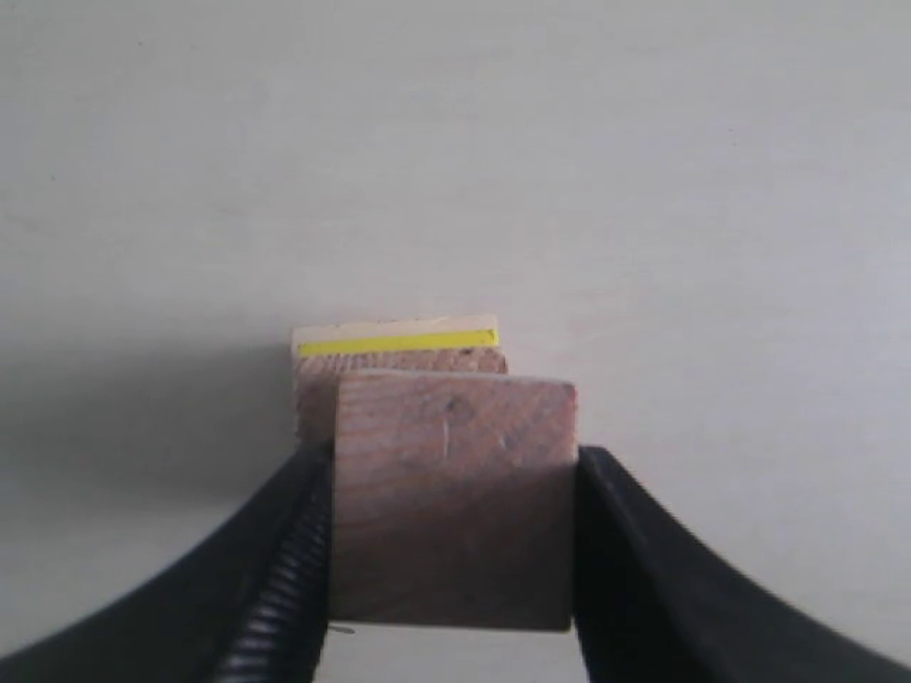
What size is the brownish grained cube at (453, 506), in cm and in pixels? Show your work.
Real size ≈ 3.7 cm
Edges: (449, 625), (458, 373)
Size in the image = √((458 - 449)² + (625 - 373)²) = 252 px
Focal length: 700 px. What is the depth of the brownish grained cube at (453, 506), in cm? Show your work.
Distance = focal length × real size / size in the image = 700 × 3.7 / 252 = 10.3 cm
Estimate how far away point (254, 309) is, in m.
0.339
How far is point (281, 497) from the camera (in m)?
0.094
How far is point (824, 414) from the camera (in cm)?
35.0
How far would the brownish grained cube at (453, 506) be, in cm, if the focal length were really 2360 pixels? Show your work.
Distance = focal length × real size / size in the image = 2360 × 3.7 / 252 = 34.7 cm
